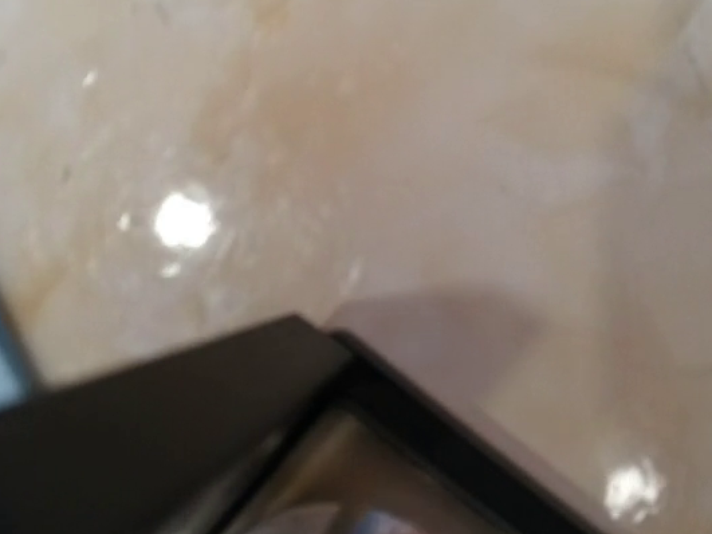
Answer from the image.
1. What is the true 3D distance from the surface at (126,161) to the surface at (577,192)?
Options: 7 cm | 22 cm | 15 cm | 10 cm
7 cm
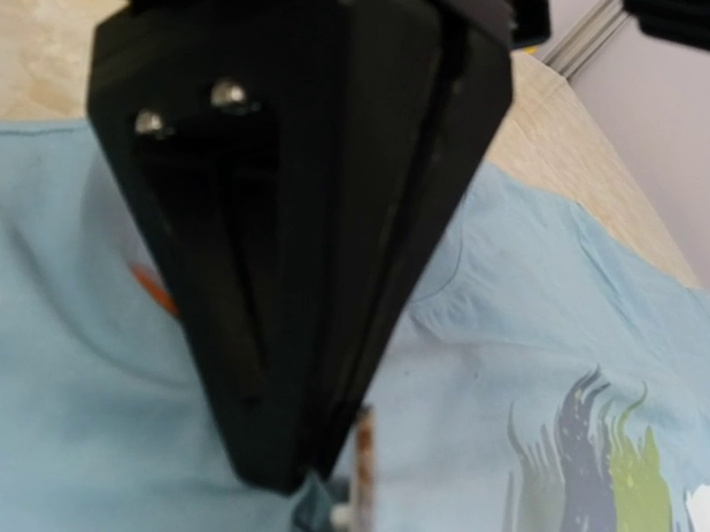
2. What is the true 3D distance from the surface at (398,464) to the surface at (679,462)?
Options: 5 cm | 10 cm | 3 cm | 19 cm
19 cm
